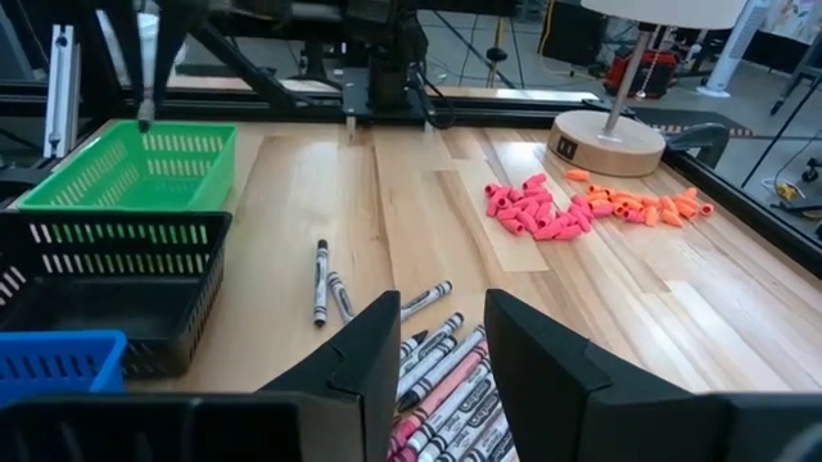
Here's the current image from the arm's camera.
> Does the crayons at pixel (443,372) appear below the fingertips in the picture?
Yep.
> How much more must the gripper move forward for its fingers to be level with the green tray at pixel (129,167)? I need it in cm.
29.2
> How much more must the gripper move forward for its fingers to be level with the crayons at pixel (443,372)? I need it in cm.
11.5
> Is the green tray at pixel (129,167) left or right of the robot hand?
left
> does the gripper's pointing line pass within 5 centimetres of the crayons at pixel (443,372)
Nope.
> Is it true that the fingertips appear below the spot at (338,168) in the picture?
Yep.
